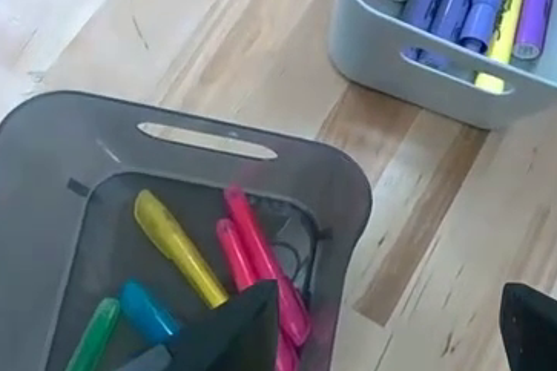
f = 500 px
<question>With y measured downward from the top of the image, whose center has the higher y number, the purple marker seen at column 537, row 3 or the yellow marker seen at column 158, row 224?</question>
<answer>The yellow marker.</answer>
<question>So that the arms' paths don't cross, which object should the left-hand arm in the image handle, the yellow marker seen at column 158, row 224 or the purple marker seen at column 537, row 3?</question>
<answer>The yellow marker.</answer>
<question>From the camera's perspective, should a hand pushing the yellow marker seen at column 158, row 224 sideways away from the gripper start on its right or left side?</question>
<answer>Right.</answer>
